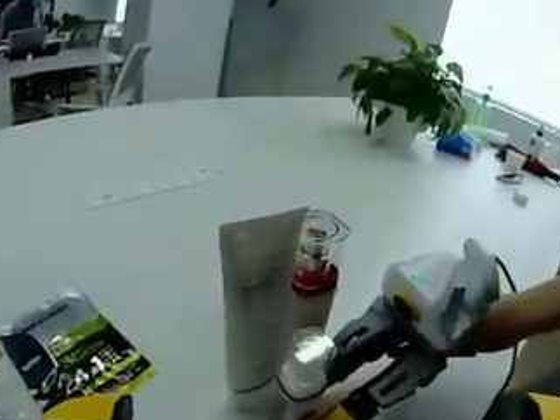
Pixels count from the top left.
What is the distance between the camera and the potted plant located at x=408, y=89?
96.0 cm.
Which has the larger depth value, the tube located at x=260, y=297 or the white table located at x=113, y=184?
The white table.
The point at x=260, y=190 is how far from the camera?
67.0 cm.
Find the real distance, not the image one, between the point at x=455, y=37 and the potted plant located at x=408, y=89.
175.1 cm.
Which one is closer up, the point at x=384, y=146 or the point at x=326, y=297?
The point at x=326, y=297.
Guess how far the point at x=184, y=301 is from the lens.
39.8 cm.
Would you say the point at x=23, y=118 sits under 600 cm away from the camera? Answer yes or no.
Yes.
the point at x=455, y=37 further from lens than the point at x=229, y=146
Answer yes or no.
Yes.
